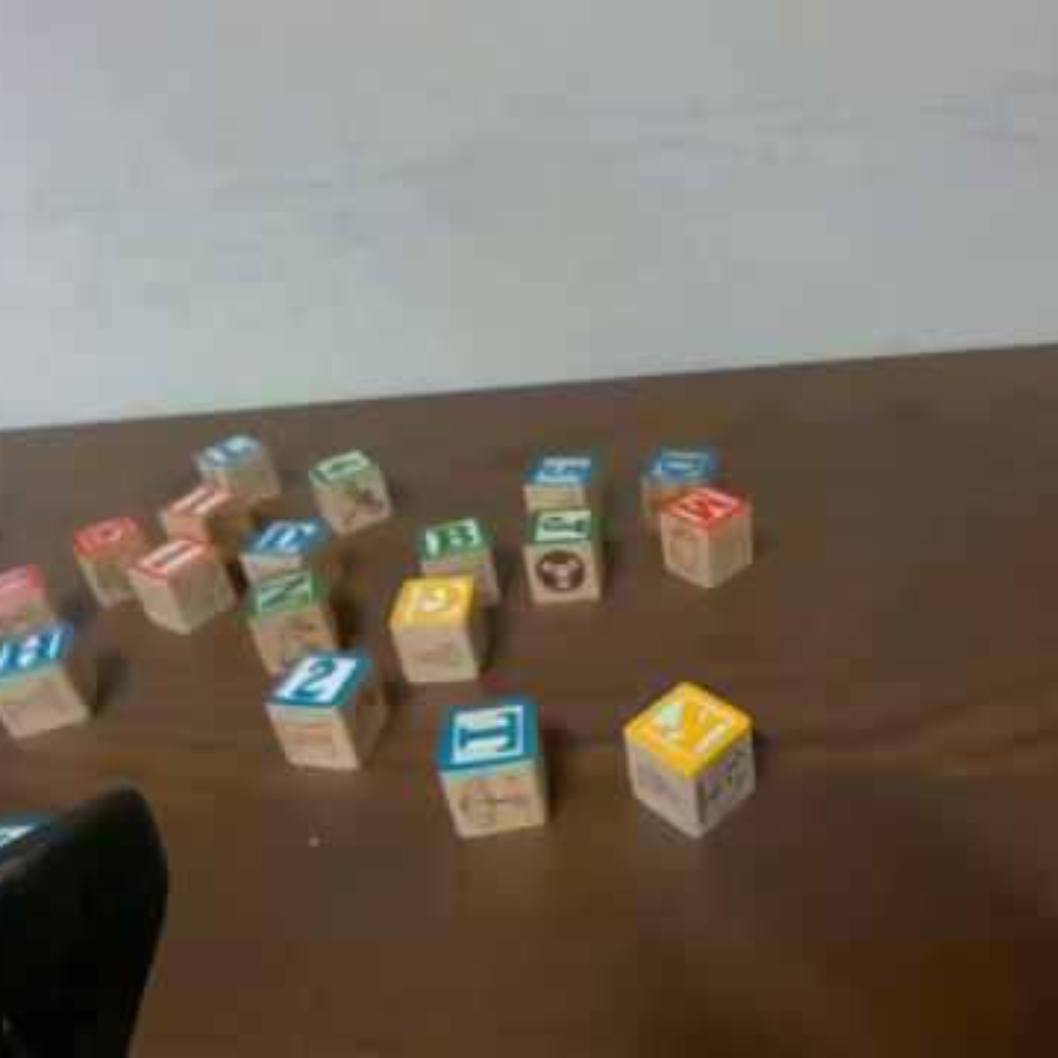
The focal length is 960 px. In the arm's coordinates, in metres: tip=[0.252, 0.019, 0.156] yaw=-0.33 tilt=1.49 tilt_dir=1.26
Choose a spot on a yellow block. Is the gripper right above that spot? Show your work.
Yellow block: at (692, 721)
Going straight down, the gripper lands: below the image
Error right in the image ≈ 0.002 m
Error up in the image ≈ 0.167 m
Image right, in the arm's axes = (cos(yaw), sin(yaw)) = (cos(-0.33), sin(-0.33)) = (0.946, -0.324)
Image up, in the arm's axes = (-sin(yaw), cos(yaw)) = (0.324, 0.946)
Move = error right × image right + error up × image up = 0.002 × (0.946, -0.324) + 0.167 × (0.324, 0.946) = (0.056, 0.157) m
Target = tip + move = (0.252, 0.019) + (0.056, 0.157) = (0.308, 0.176) m
Length of the move = √(0.056² + 0.157²) = 0.167 m
Lined up (within 0.02 m)? 0.167 ≥ 0.02, so no
